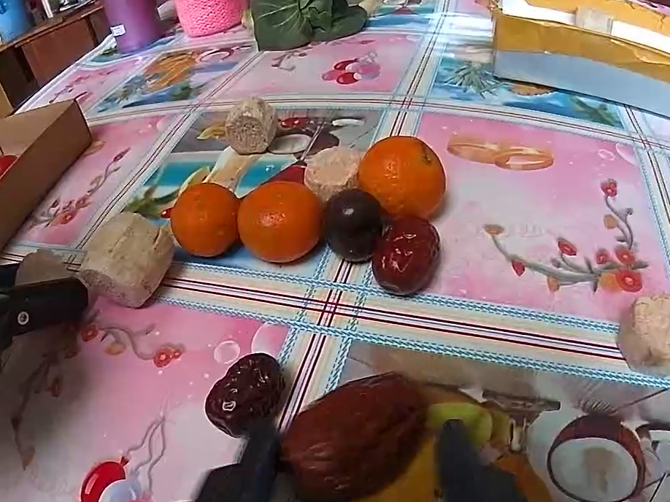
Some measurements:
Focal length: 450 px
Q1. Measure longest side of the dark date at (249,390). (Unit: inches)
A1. 1.1 in

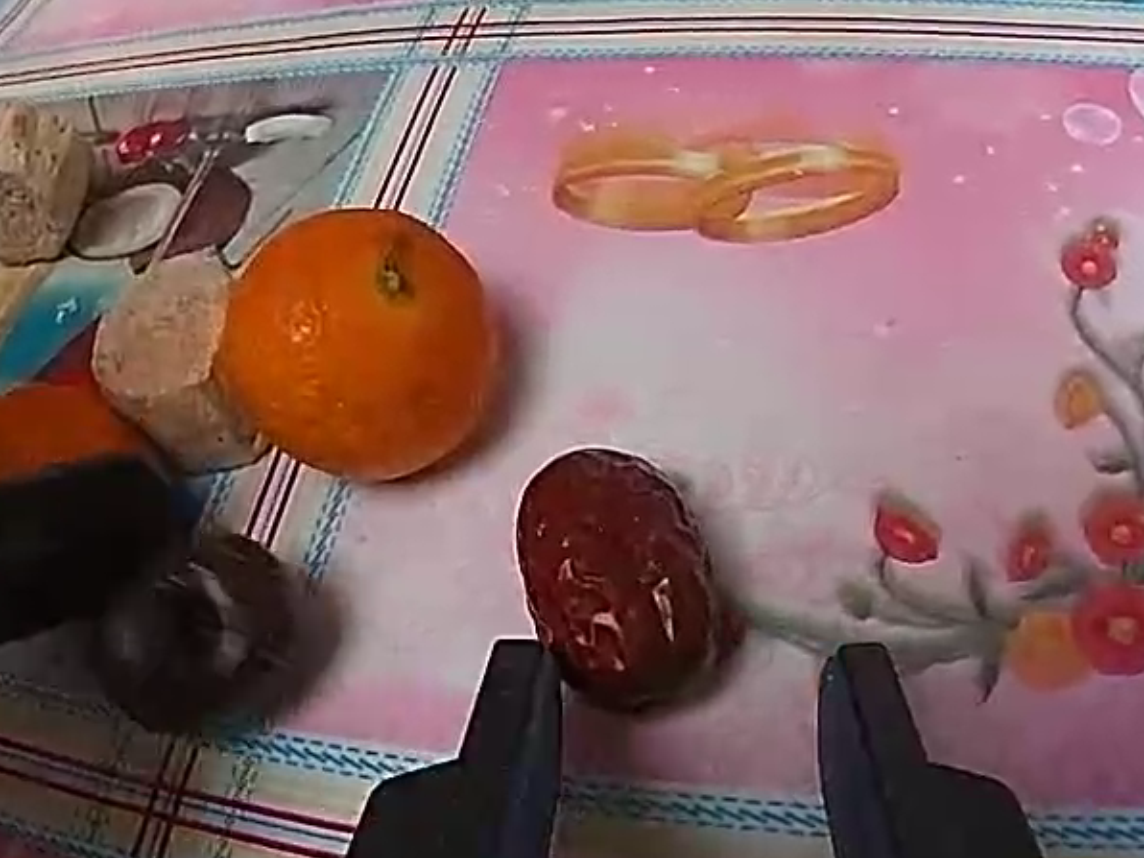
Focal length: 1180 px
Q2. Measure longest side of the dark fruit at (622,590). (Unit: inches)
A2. 1.2 in

